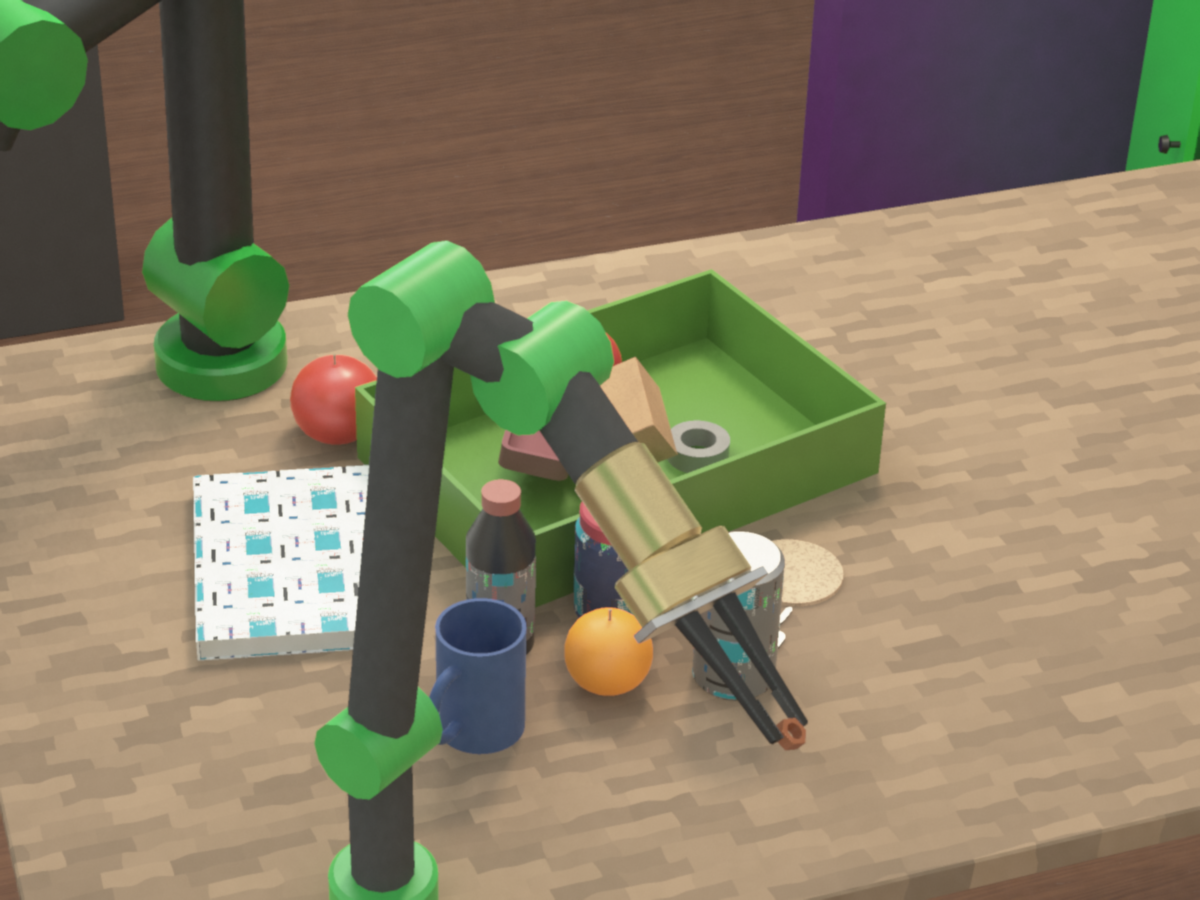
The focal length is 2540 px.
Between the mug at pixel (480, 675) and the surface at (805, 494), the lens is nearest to the mug at pixel (480, 675).
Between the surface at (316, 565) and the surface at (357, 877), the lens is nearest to the surface at (357, 877).
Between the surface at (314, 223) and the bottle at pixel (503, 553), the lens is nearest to the bottle at pixel (503, 553).
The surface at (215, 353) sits 2.30 meters from the camera.
